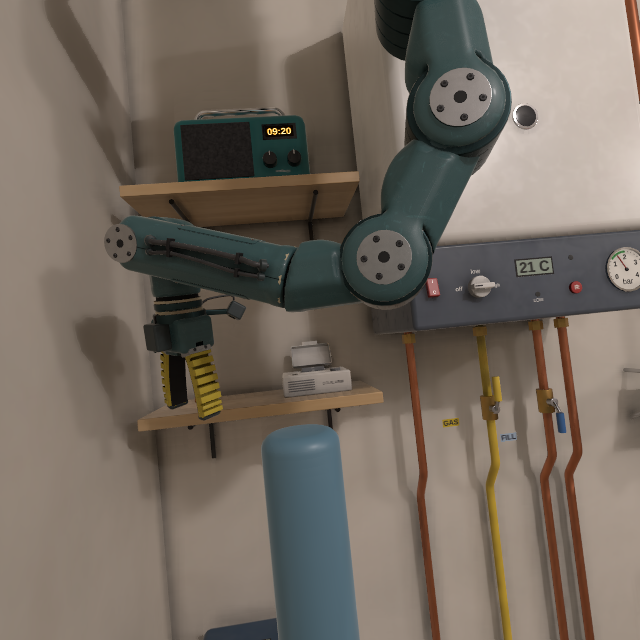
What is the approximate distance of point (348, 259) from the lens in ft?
1.24

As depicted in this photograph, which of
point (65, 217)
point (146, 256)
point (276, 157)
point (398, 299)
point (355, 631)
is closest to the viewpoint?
point (355, 631)

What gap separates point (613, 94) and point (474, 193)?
304mm

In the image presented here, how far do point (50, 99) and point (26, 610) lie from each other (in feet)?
2.10

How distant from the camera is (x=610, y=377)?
93.9 cm

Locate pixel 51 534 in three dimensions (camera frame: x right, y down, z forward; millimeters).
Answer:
(-320, 255, 461)

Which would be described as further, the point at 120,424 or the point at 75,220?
the point at 120,424

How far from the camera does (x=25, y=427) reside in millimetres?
434

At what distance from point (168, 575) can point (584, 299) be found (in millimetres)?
970

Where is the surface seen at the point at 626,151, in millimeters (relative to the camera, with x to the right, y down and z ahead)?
(510, -281, 644)

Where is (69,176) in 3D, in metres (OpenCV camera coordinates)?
(-0.377, -0.216, 0.582)

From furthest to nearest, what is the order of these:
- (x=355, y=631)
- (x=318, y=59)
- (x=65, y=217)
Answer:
(x=318, y=59)
(x=65, y=217)
(x=355, y=631)

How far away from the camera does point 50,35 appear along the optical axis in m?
0.57

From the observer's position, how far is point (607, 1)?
0.66 meters

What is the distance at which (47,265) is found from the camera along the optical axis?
0.51 meters

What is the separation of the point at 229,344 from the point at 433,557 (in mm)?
667

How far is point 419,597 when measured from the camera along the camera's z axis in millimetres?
869

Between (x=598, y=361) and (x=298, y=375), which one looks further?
(x=598, y=361)

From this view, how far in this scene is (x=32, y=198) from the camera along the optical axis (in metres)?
0.49

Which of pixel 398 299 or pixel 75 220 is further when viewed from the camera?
pixel 75 220

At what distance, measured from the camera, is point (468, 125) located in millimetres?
354

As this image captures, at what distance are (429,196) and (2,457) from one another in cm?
50.1

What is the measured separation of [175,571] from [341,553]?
2.936 ft
